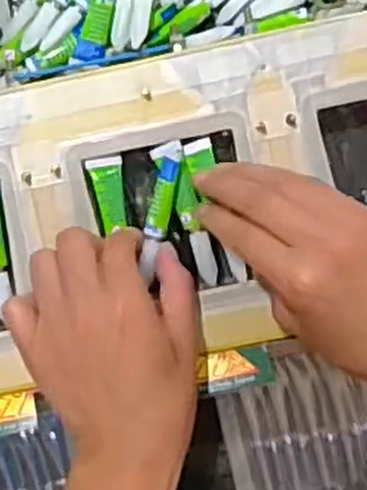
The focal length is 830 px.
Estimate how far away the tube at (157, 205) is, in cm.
46.3
